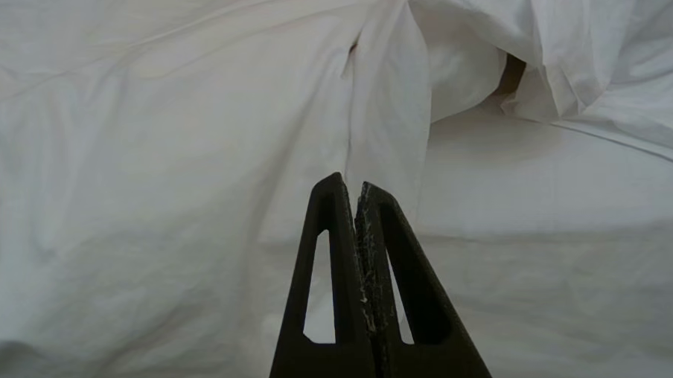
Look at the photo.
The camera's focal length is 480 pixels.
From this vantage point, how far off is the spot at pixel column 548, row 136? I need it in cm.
Around 34.5 centimetres.

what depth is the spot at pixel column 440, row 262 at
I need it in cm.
Around 29.0 centimetres.

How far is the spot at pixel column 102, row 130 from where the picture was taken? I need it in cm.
Around 23.5 centimetres.

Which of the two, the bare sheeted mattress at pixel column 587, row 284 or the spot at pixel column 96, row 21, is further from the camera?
The spot at pixel column 96, row 21.

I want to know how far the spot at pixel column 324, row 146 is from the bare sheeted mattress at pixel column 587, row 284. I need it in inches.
Around 7.1 inches.

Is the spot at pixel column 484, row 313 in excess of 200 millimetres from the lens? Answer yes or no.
Yes.

